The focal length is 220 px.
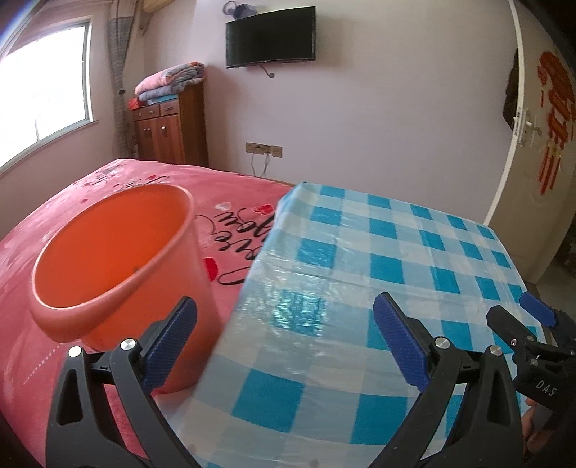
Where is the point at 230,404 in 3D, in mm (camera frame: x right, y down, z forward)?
(-50, 157, 155)

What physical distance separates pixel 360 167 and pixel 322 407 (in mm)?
1505

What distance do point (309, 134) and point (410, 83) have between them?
31.78 inches

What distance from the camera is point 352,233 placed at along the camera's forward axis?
37.4cm

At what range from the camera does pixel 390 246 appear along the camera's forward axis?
35.3cm

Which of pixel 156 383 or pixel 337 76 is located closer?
pixel 156 383

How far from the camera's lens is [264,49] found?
1.118 meters

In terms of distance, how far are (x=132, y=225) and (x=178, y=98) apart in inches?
67.76

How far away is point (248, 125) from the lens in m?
1.625

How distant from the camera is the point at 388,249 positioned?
0.345 metres

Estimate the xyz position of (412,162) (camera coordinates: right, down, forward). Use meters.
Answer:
(0.842, -0.482, 1.232)

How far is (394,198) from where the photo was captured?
56.20 inches

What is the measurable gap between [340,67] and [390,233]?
1.287m

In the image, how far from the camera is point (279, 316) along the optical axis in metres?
0.241

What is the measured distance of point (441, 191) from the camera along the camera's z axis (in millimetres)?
1226

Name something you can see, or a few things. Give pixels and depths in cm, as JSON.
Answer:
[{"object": "orange bucket", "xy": [119, 259], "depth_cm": 25.5}]

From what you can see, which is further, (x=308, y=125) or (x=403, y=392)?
(x=308, y=125)
